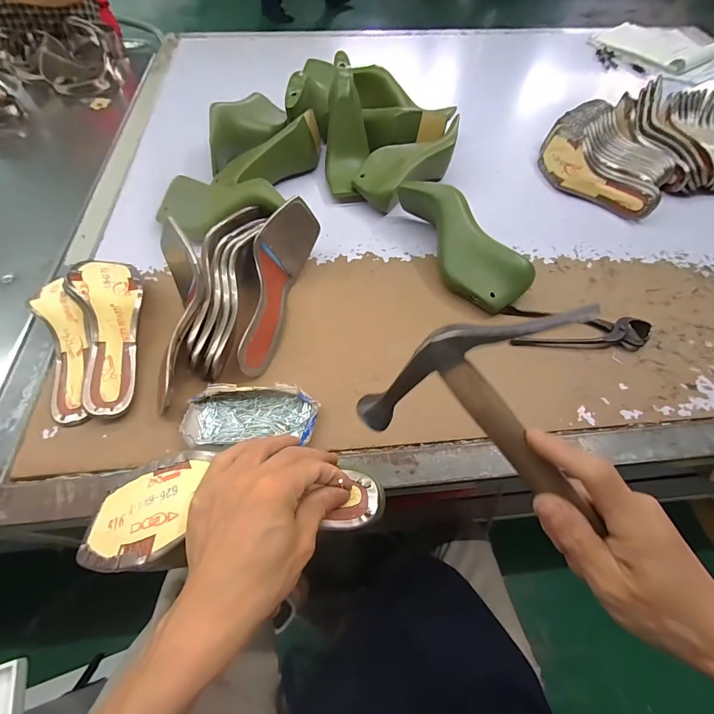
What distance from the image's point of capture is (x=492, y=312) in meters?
0.472

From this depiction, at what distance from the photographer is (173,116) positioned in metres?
0.751

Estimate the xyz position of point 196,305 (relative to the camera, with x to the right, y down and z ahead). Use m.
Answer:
(-0.189, -0.061, 0.426)

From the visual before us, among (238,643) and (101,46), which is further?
(101,46)

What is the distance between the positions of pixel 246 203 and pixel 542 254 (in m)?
0.438

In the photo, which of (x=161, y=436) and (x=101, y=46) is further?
(x=101, y=46)

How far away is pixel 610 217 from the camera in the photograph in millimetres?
596

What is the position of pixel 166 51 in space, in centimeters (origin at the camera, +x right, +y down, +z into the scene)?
(-45.3, -72.6, 86.0)

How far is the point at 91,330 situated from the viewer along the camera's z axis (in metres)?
0.416

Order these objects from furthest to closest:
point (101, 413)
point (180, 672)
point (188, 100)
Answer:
point (188, 100) > point (101, 413) > point (180, 672)

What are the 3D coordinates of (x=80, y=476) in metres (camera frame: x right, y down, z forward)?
(-0.279, 0.121, 0.365)

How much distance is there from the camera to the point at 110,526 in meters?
0.270

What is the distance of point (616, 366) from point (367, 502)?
362 millimetres

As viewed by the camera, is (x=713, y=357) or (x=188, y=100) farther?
(x=188, y=100)

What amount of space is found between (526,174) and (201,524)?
753mm

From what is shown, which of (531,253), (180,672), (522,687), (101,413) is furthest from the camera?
(531,253)

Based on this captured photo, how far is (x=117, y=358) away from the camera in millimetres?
404

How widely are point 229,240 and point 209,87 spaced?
0.633 m

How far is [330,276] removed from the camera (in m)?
0.515

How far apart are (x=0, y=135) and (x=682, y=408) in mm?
1212

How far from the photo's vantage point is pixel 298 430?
38.4 centimetres

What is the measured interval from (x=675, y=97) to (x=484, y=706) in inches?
39.55

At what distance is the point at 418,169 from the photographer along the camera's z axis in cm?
56.2
